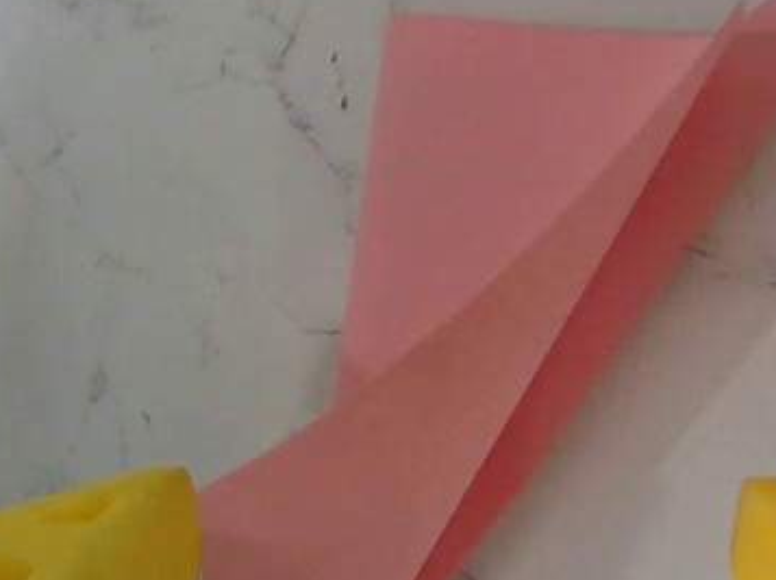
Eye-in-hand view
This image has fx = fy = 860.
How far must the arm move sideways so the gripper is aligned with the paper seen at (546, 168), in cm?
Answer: 1.3 centimeters to the right
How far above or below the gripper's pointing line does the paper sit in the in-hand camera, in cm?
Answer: 1.2 centimeters up
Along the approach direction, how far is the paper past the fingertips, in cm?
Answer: 6.8 centimeters
